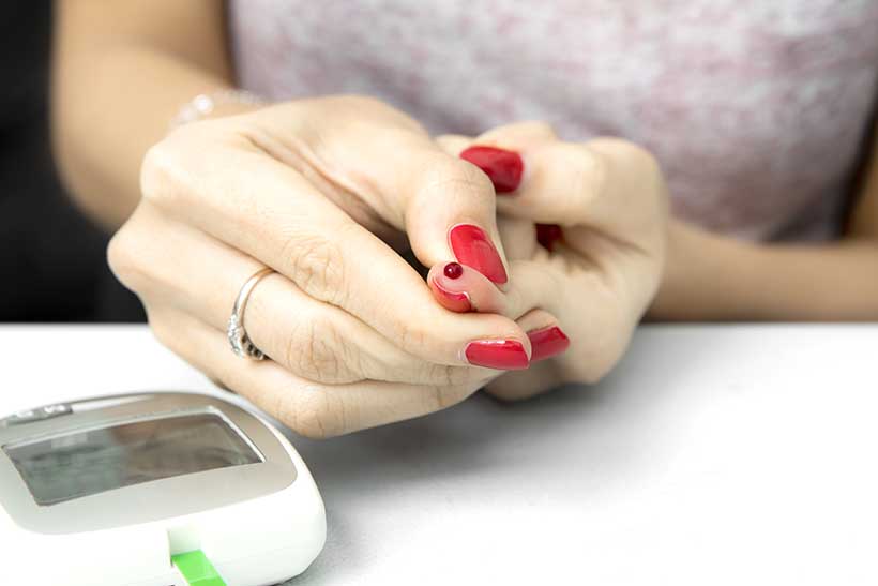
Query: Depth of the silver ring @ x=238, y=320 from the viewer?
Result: 0.297 m.
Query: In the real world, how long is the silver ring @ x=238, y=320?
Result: 0.018 m.
